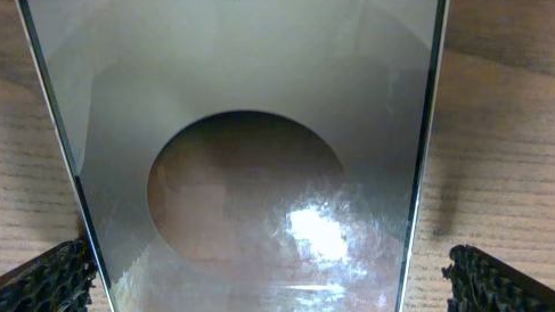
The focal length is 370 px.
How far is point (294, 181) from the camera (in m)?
0.09
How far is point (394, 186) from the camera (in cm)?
8.9
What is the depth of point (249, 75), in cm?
7.7
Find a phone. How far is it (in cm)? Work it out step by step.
Location: (237, 65)
Edge pixels: (61, 151), (427, 141)
Apparent size = √((427 - 61)² + (151 - 141)²) = 366 px
Actual size ≈ 8.2 cm
Distance from the camera = focal length · actual size / apparent size = 370 · 8.2 / 366 = 8.3 cm
